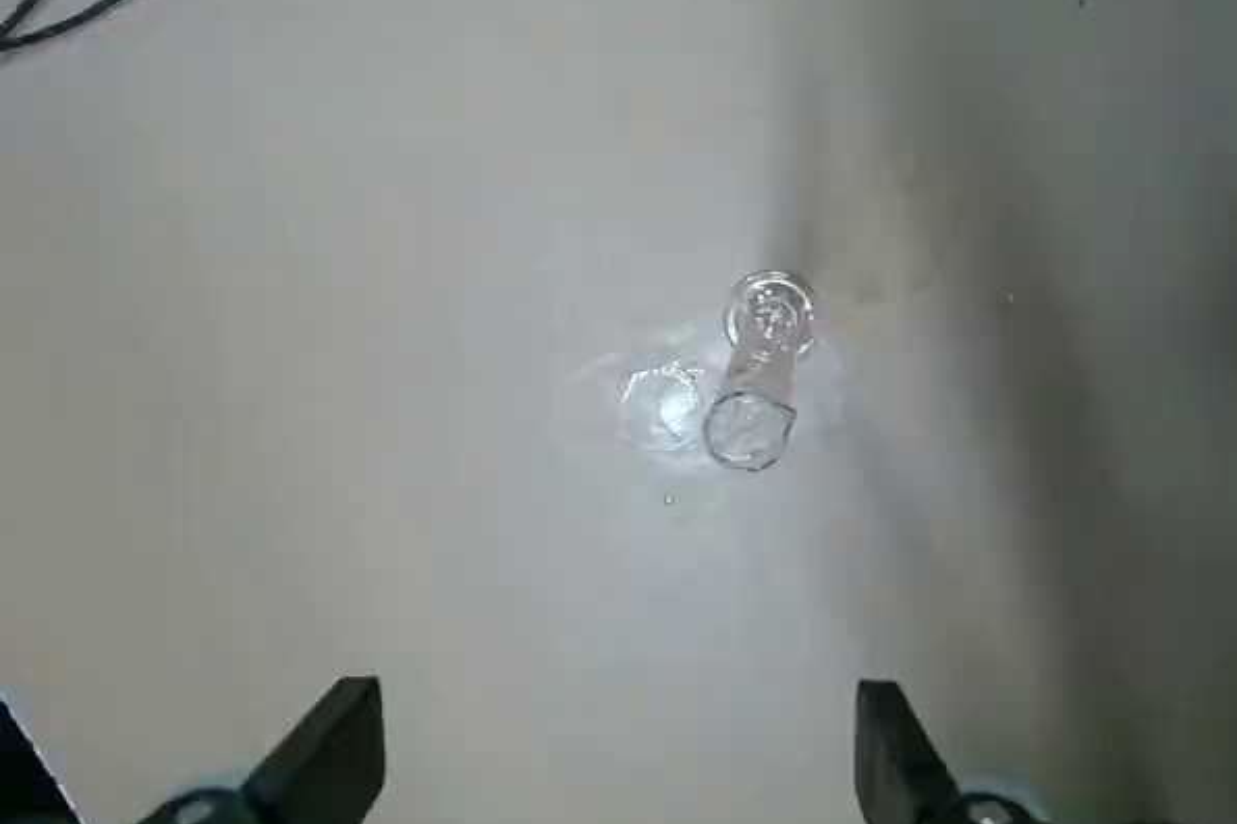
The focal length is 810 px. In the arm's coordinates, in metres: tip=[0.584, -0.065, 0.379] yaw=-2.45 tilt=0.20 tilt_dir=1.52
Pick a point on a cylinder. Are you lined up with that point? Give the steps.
Cylinder: at (758, 368)
Where the gripper would land: (744, 351)
Offset right in the picture ≈ 0.010 m
Offset up in the picture ≈ -0.010 m
Picture right, in the arm's axes = (cos(yaw), sin(yaw)) = (cos(-2.45), sin(-2.45)) = (-0.770, -0.638)
Picture up, in the arm's axes = (-sin(yaw), cos(yaw)) = (0.638, -0.770)
Move = offset right * picture right + offset up * picture up = 0.010 * (-0.770, -0.638) + (-0.010) * (0.638, -0.770) = (-0.014, 0.001) m
Goal = tip + move = (0.584, -0.065) + (-0.014, 0.001) = (0.570, -0.064) m
Length of the move = sqrt((-0.014)^2 + 0.001^2) = 0.014 m
Lined up (within 0.02 m)? 0.014 < 0.02, so yes
